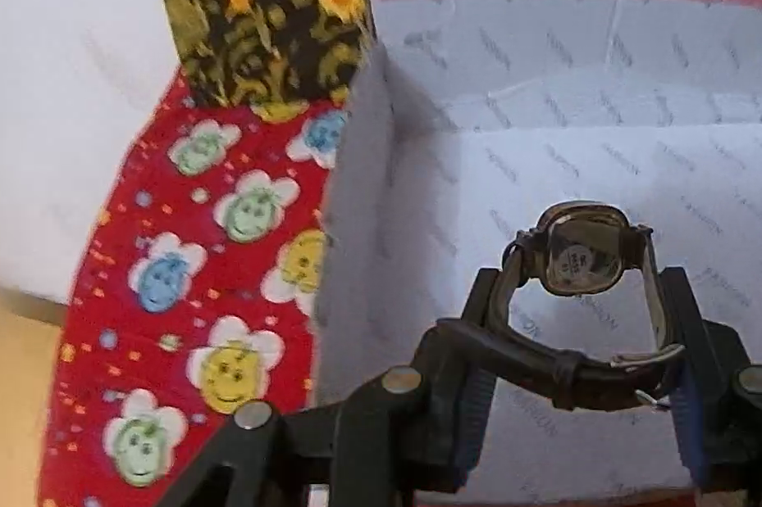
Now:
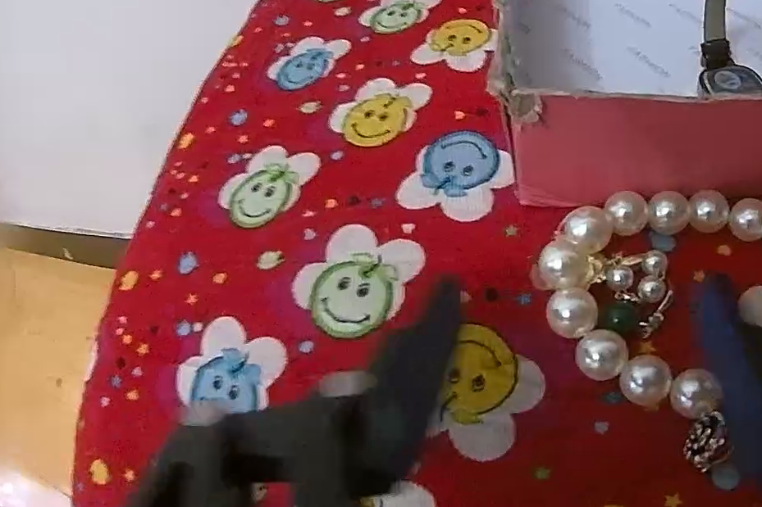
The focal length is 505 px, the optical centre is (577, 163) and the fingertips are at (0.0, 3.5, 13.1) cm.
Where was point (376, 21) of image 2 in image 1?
[230, 220]
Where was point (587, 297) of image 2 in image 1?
out of view
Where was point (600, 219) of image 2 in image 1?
out of view
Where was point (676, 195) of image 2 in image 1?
out of view
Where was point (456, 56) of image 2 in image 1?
[307, 293]
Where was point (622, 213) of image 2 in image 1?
out of view
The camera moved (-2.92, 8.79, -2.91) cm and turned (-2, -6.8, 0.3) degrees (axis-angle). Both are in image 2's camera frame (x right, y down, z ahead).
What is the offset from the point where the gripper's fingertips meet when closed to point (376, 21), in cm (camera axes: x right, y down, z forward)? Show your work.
In image 1: (230, 220)
Lens distortion: too large to triangulate
Depth ≈ 22.6 cm
Right of the camera ≈ -9.8 cm
Down from the camera ≈ -6.9 cm
From the fingertips = (right, down, depth) - fingertips = (-9.8, -6.9, 22.6) - (0.0, 3.5, 13.1) = (-9.8, -10.4, 9.5) cm
Is that point where the fingertips would close? no
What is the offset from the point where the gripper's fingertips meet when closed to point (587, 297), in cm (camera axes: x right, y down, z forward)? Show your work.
In image 1: out of view, so can't triangulate
Depth ≈ 12.8 cm
Right of the camera = (x - centre x) × depth / focal length = (587 - 577) × 12.8 / 505 = 0.3 cm
Down from the camera = (y - centre y) × depth / focal length = (297 - 163) × 12.8 / 505 = 3.4 cm
From the fingertips = (right, down, depth) - fingertips = (0.3, 3.4, 12.8) - (0.0, 3.5, 13.1) = (0.3, -0.1, -0.3) cm
Is that point where the fingertips would close? yes
